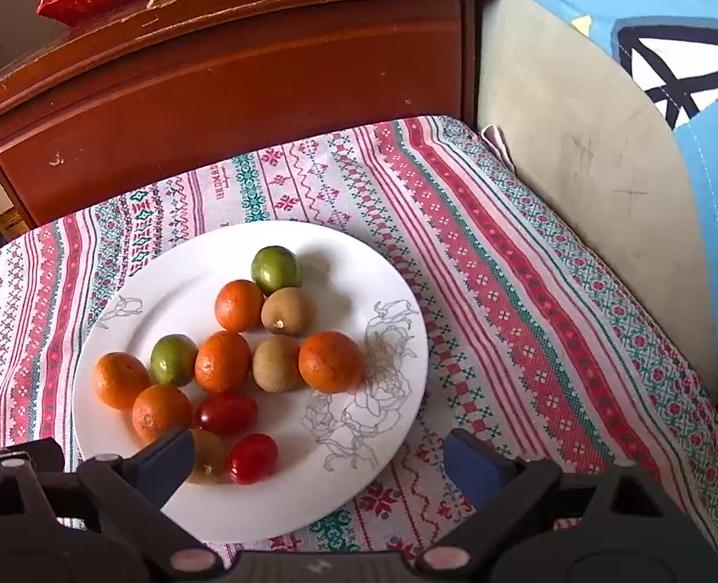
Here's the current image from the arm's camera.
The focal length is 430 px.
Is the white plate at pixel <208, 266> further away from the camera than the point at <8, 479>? Yes.
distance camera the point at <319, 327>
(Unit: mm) 240 millimetres, roughly.
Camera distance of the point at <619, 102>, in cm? 21 centimetres.
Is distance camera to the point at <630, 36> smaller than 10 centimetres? No.
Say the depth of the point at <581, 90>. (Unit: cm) About 24 centimetres from the camera.
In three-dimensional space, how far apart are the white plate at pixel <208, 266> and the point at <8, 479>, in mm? That's roughly 224 millimetres.
